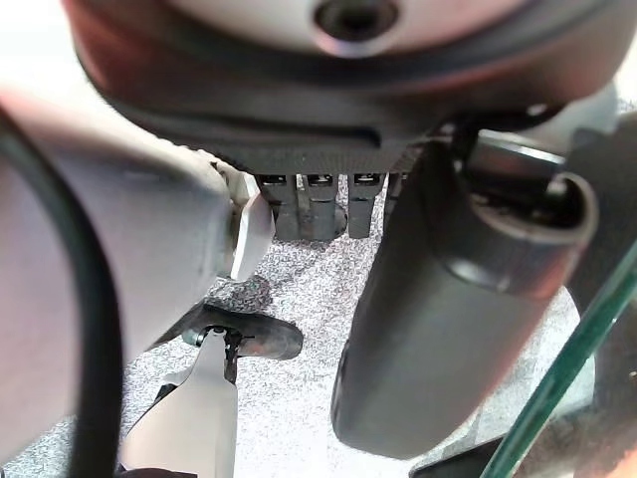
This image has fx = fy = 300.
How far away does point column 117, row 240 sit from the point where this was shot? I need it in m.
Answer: 0.083m
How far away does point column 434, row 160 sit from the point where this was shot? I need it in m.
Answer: 0.058m
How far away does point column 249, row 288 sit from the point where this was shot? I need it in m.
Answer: 0.516m
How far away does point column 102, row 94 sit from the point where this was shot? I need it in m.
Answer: 0.050m
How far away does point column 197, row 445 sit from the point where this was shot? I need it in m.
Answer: 0.248m
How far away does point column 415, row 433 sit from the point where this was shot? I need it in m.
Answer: 0.082m
